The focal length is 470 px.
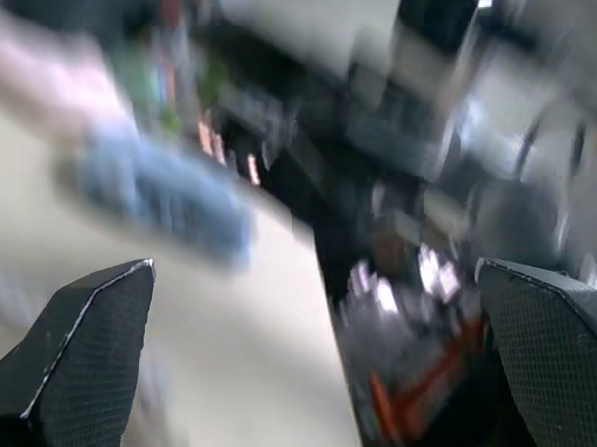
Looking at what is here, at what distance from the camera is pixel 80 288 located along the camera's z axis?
7.7cm

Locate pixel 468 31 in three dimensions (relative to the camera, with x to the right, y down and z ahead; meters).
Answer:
(0.070, -0.080, 0.197)

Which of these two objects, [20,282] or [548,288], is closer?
[548,288]

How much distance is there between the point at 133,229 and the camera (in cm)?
35.7

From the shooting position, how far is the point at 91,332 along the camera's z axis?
0.227ft

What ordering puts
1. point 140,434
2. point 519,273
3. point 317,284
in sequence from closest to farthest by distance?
point 519,273, point 140,434, point 317,284

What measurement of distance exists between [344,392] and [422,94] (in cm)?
23.1

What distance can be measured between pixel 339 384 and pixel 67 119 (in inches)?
13.72

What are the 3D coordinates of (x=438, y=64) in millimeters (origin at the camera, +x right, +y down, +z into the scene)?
(63, -72, 212)

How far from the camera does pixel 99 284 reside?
78mm

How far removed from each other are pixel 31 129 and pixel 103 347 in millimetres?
426

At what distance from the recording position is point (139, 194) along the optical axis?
0.357 meters

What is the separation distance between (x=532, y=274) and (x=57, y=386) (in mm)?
81

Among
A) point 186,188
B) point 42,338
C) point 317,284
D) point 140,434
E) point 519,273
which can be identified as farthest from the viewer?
point 317,284

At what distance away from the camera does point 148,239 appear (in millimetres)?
367

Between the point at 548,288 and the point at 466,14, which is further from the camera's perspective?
the point at 466,14

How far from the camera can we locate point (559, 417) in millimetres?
74

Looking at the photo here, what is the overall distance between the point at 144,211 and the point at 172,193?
0.028 meters

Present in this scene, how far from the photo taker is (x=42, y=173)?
1.174ft

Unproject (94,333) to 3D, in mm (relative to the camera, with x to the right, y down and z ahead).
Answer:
(-32, 17, 70)

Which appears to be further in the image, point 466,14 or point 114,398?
point 466,14

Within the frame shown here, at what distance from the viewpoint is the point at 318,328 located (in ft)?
1.421

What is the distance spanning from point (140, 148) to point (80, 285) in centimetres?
38.2
